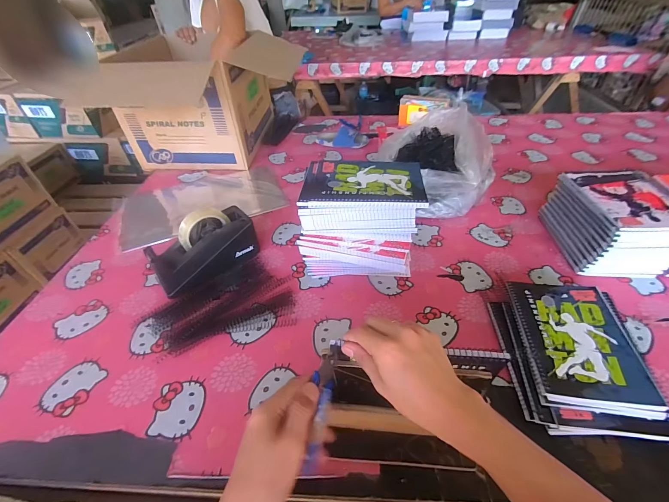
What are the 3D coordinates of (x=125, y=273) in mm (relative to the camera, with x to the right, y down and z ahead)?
(-441, 48, 672)

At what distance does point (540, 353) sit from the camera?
0.46 m

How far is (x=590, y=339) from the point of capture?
465 millimetres

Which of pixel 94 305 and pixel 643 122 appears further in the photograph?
pixel 643 122

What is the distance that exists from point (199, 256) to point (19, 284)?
161.6 cm

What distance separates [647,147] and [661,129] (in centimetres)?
18.3

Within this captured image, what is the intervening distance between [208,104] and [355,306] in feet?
2.21

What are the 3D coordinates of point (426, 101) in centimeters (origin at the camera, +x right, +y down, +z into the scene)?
(32.1, -52.1, 108.2)

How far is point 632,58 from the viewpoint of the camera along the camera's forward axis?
195.5 cm

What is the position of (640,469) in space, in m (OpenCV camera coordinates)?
(0.386, 0.275, 0.389)

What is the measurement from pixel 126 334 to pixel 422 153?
0.72 metres

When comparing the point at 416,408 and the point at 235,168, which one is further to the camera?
the point at 235,168

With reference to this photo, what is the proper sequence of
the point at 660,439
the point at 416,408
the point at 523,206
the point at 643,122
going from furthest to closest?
the point at 643,122 → the point at 523,206 → the point at 660,439 → the point at 416,408

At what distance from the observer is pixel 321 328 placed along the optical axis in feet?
1.81

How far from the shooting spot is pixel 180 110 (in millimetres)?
877

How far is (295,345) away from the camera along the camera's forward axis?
1.735ft

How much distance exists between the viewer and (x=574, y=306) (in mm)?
508

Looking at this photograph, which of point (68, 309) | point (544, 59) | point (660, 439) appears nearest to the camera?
point (660, 439)

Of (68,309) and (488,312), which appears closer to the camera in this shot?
(488,312)

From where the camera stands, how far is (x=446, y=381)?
288 millimetres

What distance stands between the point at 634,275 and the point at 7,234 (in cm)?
232.6

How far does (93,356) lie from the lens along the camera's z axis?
20.97 inches

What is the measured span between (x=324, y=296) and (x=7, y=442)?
1.620 ft
